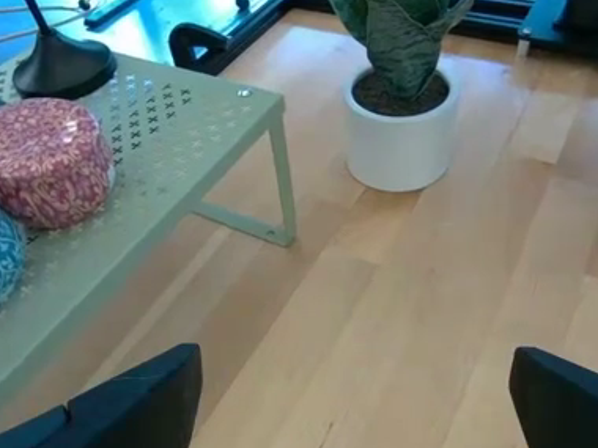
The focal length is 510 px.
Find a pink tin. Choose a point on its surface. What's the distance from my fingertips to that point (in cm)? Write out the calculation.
Where the fingertips would meet: pixel (354, 367), depth ≈ 11.0 cm
Pink tin: pixel (35, 156), depth ≈ 22.8 cm
Forward = object depth − fingertip depth = 22.8 − 11.0 = 11.8 cm
Right of the fingertips ≈ -13.2 cm
Down from the fingertips ≈ -7.4 cm
Distance = √(forward² + right² + down²) = √(11.8² + (-13.2)² + (-7.4)²) = 19.2 cm
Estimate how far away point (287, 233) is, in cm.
41.5
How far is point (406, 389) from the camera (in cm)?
33.5
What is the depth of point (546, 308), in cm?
36.4
